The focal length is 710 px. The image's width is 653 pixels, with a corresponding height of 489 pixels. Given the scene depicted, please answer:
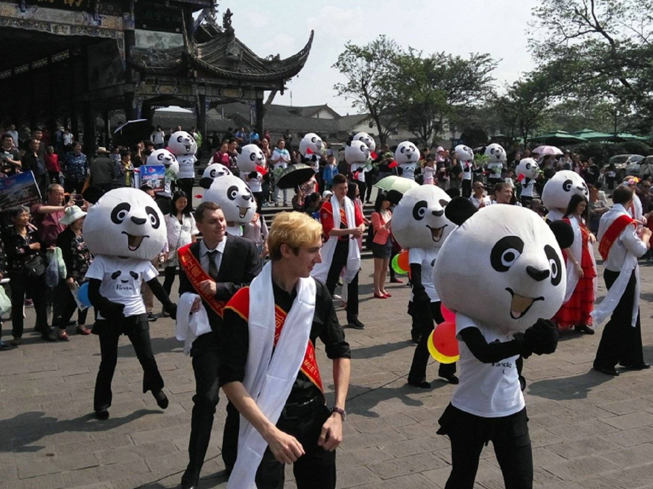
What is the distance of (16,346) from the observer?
26.9 feet

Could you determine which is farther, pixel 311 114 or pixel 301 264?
pixel 311 114

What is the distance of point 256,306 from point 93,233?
314cm

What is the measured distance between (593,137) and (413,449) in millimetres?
40551

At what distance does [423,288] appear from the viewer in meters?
6.54

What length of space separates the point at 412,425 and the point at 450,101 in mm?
38053

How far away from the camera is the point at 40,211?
8.81 metres

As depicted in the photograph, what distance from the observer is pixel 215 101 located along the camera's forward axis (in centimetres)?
2555

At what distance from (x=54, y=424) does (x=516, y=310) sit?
3965 mm

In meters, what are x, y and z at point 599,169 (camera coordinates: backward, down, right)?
(-29.81, -3.16, 11.55)

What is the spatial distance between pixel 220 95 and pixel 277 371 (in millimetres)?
23558

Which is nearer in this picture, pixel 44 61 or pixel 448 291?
pixel 448 291

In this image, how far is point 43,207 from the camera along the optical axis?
891 centimetres

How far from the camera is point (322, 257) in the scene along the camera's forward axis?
8818 millimetres

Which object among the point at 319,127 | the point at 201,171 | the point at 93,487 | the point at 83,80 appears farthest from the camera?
the point at 319,127

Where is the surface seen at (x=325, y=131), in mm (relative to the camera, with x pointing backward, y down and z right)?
(-62287, -9981, -70)

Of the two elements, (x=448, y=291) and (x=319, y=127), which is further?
(x=319, y=127)

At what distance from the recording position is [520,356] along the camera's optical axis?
3.60m

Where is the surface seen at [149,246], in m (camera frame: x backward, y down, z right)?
(-5.71, 0.01, -1.41)

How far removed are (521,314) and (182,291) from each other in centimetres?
228

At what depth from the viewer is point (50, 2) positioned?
22285 mm

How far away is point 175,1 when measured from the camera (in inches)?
971

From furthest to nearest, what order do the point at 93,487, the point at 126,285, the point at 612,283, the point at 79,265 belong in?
the point at 79,265 → the point at 612,283 → the point at 126,285 → the point at 93,487
